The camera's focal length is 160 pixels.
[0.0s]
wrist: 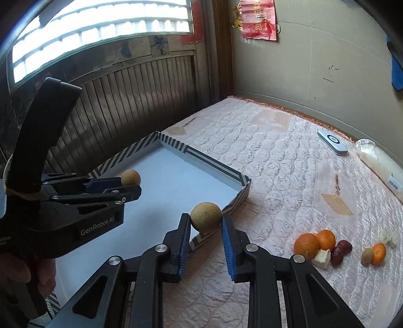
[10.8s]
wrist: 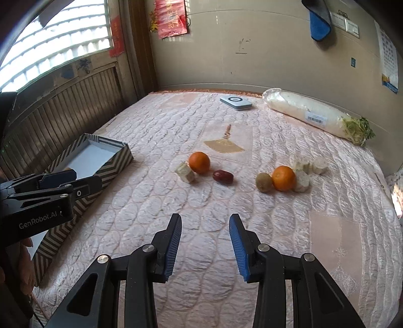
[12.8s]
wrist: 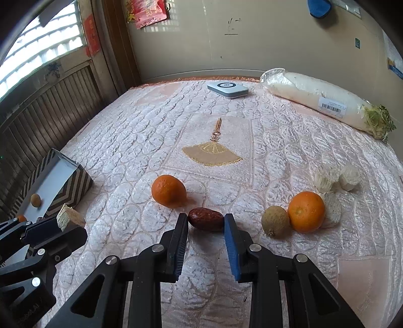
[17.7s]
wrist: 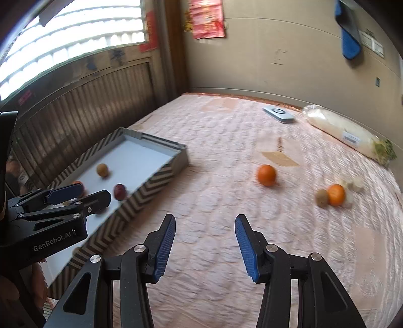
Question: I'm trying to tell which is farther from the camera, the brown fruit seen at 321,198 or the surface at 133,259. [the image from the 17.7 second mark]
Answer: the brown fruit seen at 321,198

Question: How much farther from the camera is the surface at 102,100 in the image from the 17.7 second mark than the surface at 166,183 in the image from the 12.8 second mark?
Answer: 0.28 m

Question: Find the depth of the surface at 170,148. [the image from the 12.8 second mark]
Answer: approximately 0.20 m

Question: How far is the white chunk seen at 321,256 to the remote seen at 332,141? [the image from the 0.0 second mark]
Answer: approximately 0.32 m

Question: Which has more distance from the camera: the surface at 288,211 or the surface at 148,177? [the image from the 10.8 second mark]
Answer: the surface at 148,177

